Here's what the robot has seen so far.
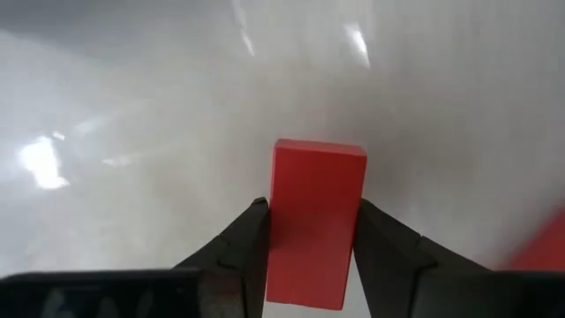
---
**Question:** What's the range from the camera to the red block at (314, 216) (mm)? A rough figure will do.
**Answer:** 100

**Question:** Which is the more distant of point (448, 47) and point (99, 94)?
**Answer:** point (99, 94)

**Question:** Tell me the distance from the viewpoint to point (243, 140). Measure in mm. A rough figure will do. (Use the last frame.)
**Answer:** 134

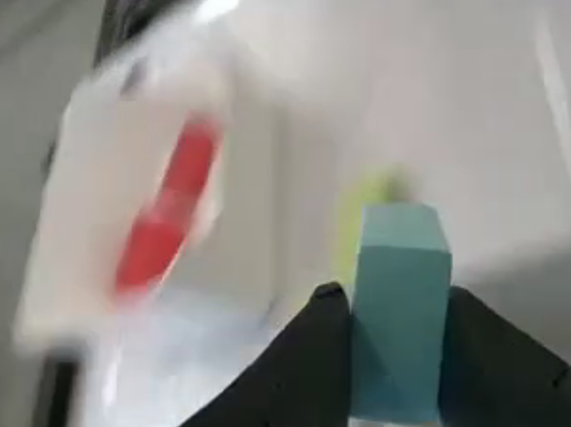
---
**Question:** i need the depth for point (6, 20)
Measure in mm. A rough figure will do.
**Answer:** 3855

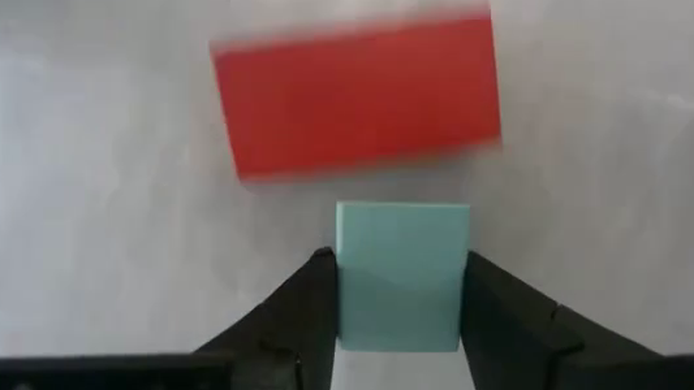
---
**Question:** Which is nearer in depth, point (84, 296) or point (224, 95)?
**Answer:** point (224, 95)

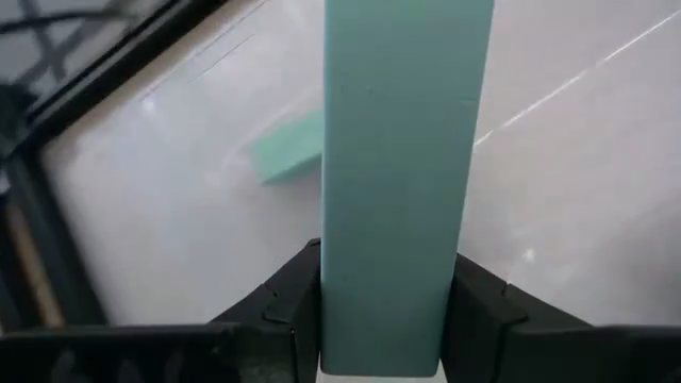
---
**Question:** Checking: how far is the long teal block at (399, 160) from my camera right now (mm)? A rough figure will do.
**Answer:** 71

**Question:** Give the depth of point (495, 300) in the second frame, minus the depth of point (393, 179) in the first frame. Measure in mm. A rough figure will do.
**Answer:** 87

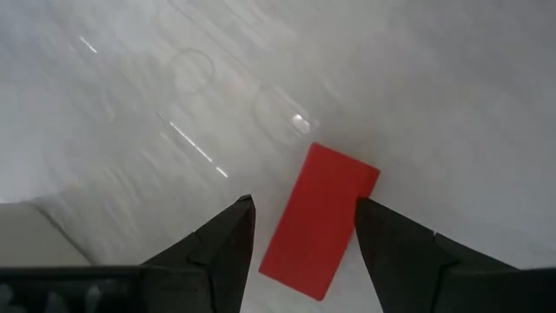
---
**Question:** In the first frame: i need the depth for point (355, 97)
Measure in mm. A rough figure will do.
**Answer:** 122

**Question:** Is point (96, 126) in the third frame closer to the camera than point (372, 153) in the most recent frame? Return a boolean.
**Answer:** true

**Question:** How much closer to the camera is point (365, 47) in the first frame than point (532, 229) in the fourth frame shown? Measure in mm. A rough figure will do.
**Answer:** 91

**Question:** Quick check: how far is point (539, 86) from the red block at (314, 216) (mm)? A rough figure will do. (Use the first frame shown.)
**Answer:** 102

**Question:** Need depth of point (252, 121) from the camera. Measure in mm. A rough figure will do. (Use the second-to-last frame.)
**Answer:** 255

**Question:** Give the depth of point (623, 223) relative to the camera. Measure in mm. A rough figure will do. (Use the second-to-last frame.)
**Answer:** 199

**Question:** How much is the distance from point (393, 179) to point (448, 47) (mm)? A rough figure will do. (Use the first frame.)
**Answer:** 58

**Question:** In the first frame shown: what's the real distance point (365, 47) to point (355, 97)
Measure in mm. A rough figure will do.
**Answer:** 21

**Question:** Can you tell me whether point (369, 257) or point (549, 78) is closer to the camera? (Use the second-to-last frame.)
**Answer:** point (369, 257)

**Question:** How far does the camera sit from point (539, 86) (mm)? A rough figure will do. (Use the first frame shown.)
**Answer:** 110

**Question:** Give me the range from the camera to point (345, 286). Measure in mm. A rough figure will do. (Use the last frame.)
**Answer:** 129

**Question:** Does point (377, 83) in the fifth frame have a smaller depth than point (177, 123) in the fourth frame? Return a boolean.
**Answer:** true

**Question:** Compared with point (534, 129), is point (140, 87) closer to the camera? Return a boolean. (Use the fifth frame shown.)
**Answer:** false

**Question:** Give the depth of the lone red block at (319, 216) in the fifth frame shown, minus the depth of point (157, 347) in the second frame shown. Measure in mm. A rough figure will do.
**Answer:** -279

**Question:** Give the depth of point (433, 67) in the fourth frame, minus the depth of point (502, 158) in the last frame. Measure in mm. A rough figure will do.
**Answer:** -53

